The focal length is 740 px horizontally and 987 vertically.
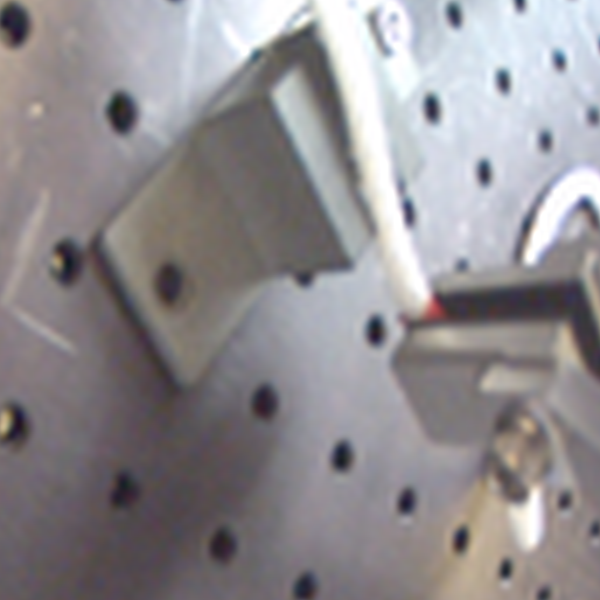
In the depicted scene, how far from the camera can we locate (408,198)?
7.40 inches

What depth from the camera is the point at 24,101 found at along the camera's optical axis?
4.95 inches

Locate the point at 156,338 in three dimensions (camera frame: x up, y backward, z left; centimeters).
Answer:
(-0.5, -13.9, 2.7)

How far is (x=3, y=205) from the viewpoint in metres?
0.124

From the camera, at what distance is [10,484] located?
0.123 metres

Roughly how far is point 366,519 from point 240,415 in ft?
0.140

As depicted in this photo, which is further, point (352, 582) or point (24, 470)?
point (352, 582)

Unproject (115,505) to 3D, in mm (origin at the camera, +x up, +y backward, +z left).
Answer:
(-30, -137, 36)

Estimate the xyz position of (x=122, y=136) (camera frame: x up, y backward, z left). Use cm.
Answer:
(2.5, -14.6, 3.6)

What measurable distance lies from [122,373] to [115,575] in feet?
0.098

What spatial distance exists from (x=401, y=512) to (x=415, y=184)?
65 mm

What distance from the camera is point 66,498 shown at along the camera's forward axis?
13.0 cm

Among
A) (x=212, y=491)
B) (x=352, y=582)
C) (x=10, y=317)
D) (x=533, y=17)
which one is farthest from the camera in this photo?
(x=533, y=17)

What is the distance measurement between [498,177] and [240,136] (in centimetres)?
10.2

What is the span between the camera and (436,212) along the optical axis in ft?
0.634

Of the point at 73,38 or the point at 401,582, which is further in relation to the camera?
the point at 401,582

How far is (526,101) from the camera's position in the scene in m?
0.221

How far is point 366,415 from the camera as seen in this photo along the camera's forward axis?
0.580 ft

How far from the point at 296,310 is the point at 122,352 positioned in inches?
1.68

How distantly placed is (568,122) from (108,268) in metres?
0.169

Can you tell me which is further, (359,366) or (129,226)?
(359,366)

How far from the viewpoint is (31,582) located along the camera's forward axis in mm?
125

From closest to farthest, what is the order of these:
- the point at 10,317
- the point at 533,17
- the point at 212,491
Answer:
the point at 10,317 → the point at 212,491 → the point at 533,17
